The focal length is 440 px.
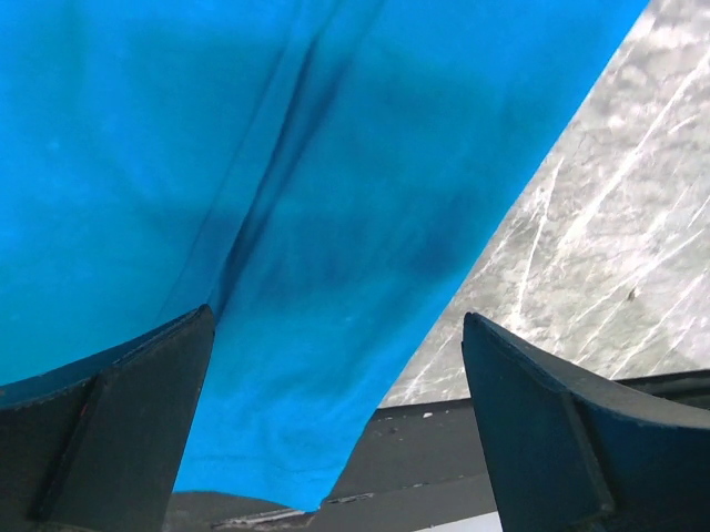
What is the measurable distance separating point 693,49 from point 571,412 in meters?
0.21

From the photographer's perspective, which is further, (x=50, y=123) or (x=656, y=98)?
(x=656, y=98)

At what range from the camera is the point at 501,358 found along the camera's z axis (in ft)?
0.36

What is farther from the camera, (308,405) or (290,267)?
(308,405)

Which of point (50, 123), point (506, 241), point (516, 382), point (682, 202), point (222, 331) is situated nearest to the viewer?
point (516, 382)

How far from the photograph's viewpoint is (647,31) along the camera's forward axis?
186 millimetres

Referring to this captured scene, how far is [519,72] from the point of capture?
0.572 ft

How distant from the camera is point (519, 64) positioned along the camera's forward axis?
0.17 meters

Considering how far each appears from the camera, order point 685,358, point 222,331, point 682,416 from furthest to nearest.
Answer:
point 685,358 → point 222,331 → point 682,416

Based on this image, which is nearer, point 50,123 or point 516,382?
point 516,382

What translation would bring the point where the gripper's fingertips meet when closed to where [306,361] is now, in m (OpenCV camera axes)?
(-0.017, 0.027, 0.060)

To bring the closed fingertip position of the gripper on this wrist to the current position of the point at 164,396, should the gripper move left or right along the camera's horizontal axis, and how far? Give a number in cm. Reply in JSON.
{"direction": "left", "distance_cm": 4.3}

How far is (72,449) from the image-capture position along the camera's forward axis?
0.251ft

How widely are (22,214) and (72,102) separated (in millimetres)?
42

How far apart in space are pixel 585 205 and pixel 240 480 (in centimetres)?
23.0

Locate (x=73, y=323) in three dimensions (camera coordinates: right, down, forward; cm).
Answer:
(-10.8, 2.1, 16.6)

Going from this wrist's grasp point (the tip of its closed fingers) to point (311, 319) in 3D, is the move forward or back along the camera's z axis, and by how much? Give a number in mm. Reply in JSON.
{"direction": "forward", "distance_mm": 50}

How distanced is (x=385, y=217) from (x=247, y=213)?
5.8 centimetres

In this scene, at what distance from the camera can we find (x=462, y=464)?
29.3 cm

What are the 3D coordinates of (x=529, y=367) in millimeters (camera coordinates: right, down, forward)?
(38, 22, 94)

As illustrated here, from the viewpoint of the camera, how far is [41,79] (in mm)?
128

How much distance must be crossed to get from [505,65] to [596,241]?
0.12 meters

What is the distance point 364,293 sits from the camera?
0.20m

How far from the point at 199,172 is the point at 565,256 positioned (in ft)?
0.62

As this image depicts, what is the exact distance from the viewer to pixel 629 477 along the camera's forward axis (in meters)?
0.06

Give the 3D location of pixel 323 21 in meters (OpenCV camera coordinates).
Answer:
(-0.010, -0.083, 0.145)

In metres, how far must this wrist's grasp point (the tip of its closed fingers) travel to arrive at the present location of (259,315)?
0.05
